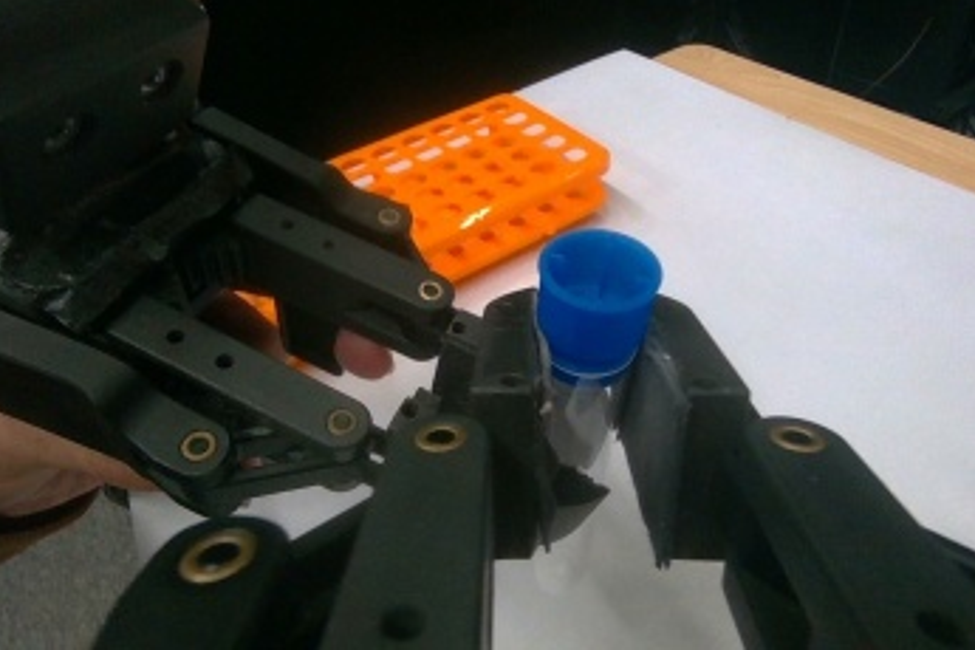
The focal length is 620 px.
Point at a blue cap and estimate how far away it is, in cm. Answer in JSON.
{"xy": [600, 269], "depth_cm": 7.5}
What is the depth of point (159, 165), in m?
0.14
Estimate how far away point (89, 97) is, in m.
0.11
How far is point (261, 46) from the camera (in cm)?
87.3
